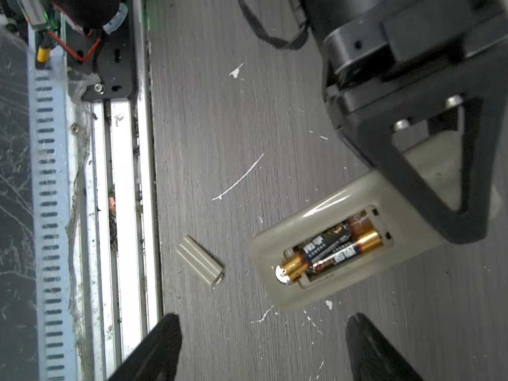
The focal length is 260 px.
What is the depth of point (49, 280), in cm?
28.3
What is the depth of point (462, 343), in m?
0.312
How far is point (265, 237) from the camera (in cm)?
15.3
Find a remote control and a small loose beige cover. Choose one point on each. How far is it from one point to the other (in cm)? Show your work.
Remote control: pixel (313, 220), depth ≈ 14.3 cm
Small loose beige cover: pixel (200, 260), depth ≈ 29.2 cm
Gap across the image ≈ 11.9 cm
Depth gap = 29.2 - 14.3 = 14.9 cm
Total distance = sqrt(gap across the image^2 + depth gap^2) = sqrt(11.9^2 + 14.9^2) = 19.1 cm
